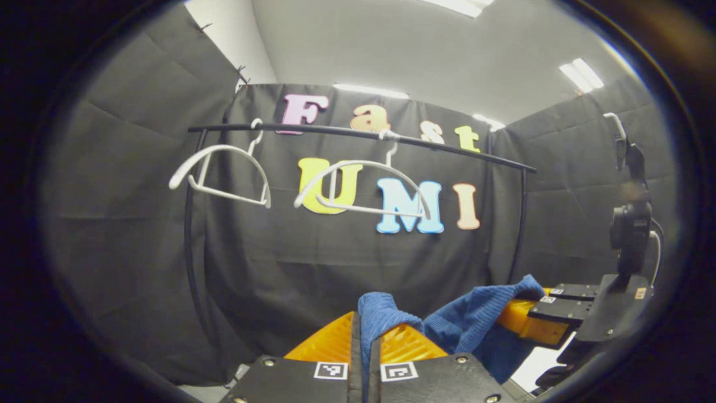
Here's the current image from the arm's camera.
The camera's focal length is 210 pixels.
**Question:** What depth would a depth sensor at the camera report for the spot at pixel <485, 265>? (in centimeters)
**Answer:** The distance from the camera to the spot at pixel <485, 265> is 91.8 centimetres.

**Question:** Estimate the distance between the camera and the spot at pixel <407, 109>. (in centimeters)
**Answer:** In camera coordinates, the spot at pixel <407, 109> has a depth of 106.1 centimetres.

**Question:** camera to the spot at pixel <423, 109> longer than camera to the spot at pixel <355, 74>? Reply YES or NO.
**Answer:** NO

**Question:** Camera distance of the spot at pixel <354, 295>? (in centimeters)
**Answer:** From the lens, the spot at pixel <354, 295> is about 82.6 centimetres away.

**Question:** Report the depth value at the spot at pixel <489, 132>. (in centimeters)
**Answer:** The estimated depth of the spot at pixel <489, 132> from the camera is 104.2 centimetres.

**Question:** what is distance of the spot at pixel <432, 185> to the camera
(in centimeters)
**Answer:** The distance from the camera to the spot at pixel <432, 185> is 94.8 centimetres.

